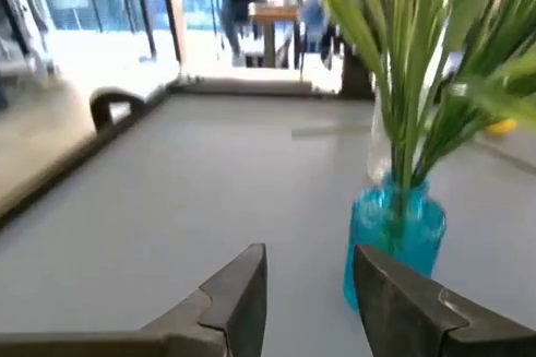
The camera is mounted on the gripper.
Suppose a depth sensor read the green leaf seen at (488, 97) as exactly as far away as the blue vase, and the reading for the blue vase was accurate. Was the reading for the green leaf too high or too low? Answer in JSON. Answer: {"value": "too high"}
Swiping the blue vase away from the gripper: left or right, from the camera's view? Answer in JSON. Answer: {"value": "right"}
With the camera's leftward direction counted as positive, is the sideways correction the gripper needs to line up with the green leaf negative or positive? Answer in JSON. Answer: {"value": "negative"}
If this scene were split into depth-ordered layers for compositing, would the layer for the blue vase sit below the layer for the green leaf? Answer in JSON. Answer: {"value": "yes"}
